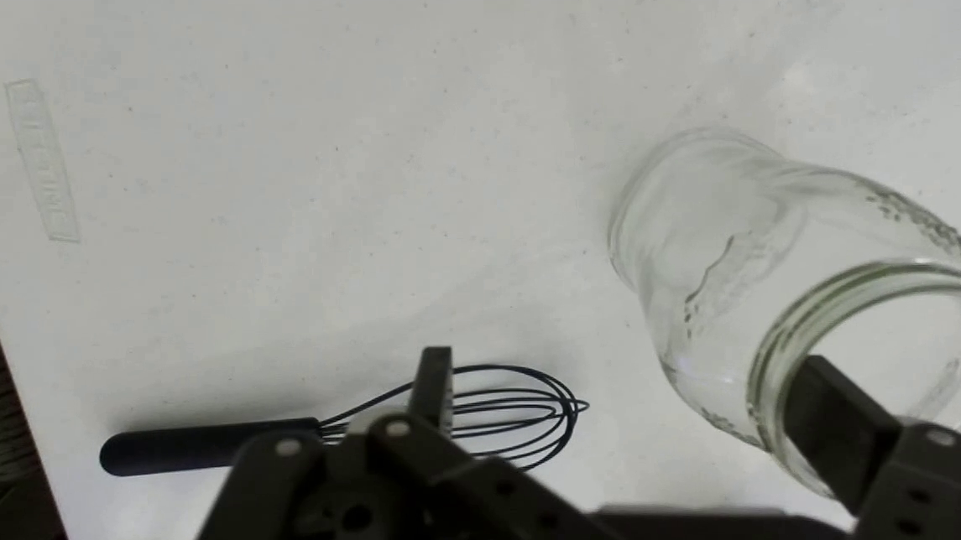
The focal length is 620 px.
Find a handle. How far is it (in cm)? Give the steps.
Position in the image: (158, 451)
Edges: (208, 426), (211, 467)
Size in pixels = √((211 - 208)² + (467 - 426)²) = 41 px
True size ≈ 2.2 cm
Distance = focal length × true size / size in pixels = 620 × 2.2 / 41 = 33.3 cm
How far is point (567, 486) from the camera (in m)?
0.356
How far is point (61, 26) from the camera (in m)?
0.272
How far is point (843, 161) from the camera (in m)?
0.288
